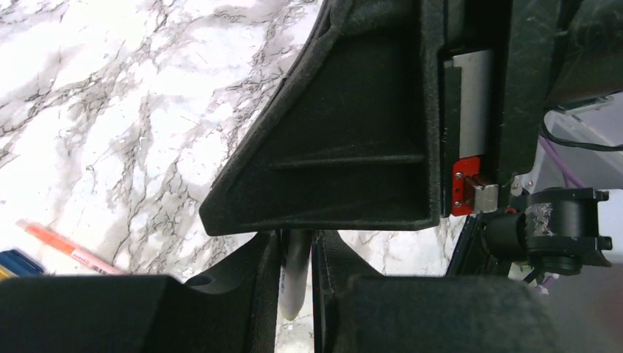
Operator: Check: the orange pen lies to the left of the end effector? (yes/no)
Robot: yes
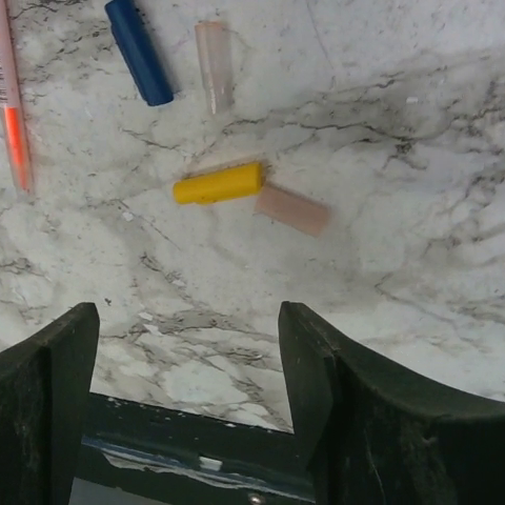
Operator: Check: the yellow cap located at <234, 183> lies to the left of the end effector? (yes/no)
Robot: no
